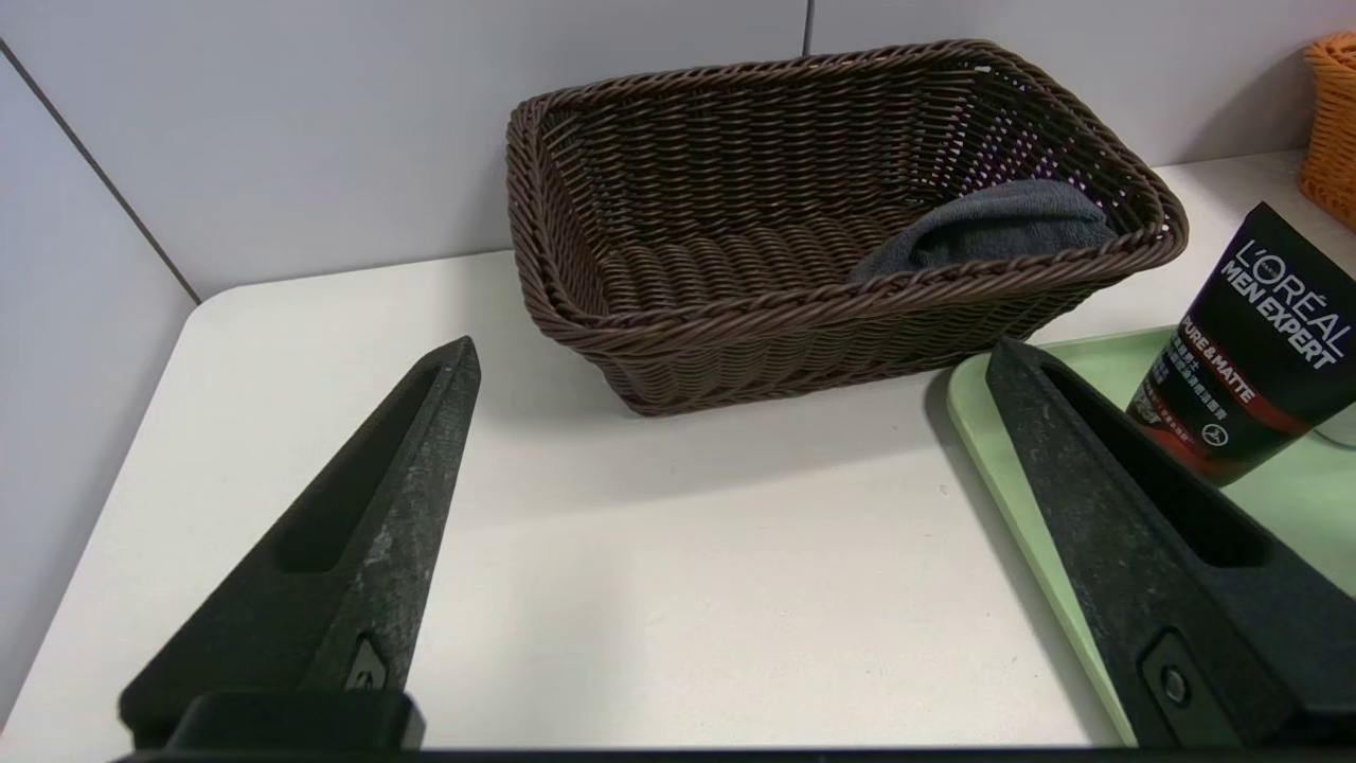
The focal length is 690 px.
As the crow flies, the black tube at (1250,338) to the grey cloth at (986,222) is 112 millimeters.
